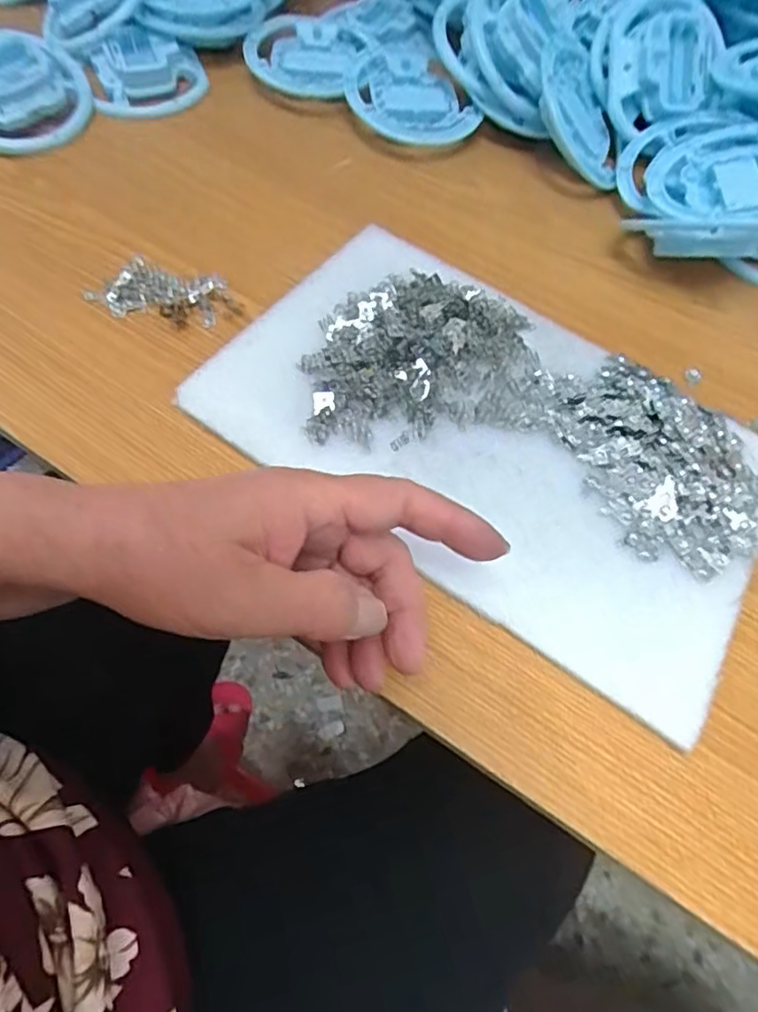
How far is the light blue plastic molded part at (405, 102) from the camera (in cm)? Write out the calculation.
Endpoints: (370, 52), (453, 146)
Real span ≈ 9.4 cm
Apparent span = √((453 − 370)² + (146 − 52)²) = 125 px
Focal length ≈ 610 px
Distance = focal length × real span / apparent span = 610 × 9.4 / 125 = 45.9 cm
